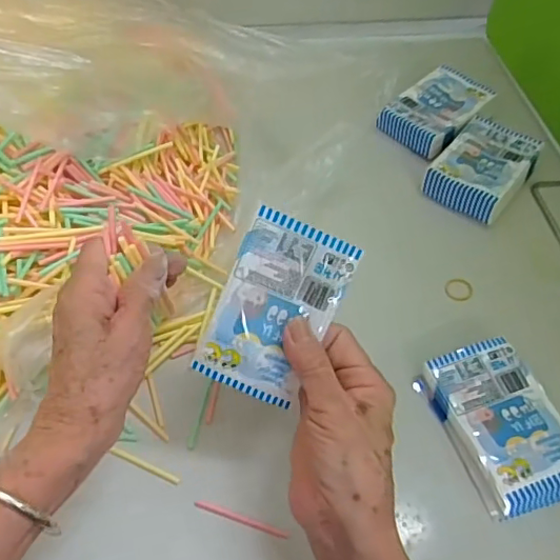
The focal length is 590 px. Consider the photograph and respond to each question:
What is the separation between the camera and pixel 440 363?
0.429 meters

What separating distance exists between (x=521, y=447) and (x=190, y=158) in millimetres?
340

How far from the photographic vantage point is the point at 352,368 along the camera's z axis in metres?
0.335

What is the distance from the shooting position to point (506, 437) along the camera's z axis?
0.399 meters

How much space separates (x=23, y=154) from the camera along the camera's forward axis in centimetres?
43.4

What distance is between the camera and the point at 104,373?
291mm

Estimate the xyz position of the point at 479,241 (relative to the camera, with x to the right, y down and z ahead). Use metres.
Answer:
(0.171, -0.033, 0.527)

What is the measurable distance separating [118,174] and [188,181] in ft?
0.199

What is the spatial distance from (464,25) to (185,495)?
0.605 m

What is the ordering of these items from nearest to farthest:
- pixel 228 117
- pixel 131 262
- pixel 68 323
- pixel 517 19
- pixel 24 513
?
pixel 24 513
pixel 68 323
pixel 131 262
pixel 228 117
pixel 517 19

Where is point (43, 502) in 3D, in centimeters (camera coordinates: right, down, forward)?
(-11.6, 10.9, 27.8)

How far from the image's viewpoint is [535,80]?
0.640 metres

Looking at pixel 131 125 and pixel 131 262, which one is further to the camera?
pixel 131 125

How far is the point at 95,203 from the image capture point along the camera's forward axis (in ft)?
1.471

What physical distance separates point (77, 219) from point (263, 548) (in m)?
0.263

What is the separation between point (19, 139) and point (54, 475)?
278 millimetres

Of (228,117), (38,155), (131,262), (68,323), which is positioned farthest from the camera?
(228,117)

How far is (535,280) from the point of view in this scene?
508mm

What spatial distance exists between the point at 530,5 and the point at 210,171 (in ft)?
1.256

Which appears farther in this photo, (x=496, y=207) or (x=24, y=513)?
(x=496, y=207)

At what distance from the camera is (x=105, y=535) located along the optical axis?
0.356m

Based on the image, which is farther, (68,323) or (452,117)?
(452,117)

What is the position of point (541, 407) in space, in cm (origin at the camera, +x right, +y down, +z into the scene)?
(17.6, 8.7, 41.3)
